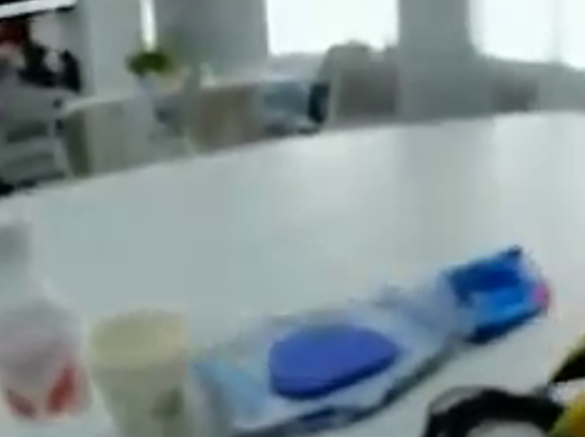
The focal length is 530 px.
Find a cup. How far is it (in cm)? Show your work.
Pixel: (143, 345)
Endpoints: (96, 380), (186, 380)
Size in the image = 186 − 96 = 90 px
Actual size ≈ 5.7 cm
Depth = focal length × actual size ÷ size in the image = 530 × 5.7 ÷ 90 = 33.6 cm
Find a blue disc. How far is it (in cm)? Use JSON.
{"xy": [326, 358], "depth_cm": 41.6}
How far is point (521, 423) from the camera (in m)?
0.349
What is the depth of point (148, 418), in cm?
32.1
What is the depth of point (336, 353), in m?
0.421
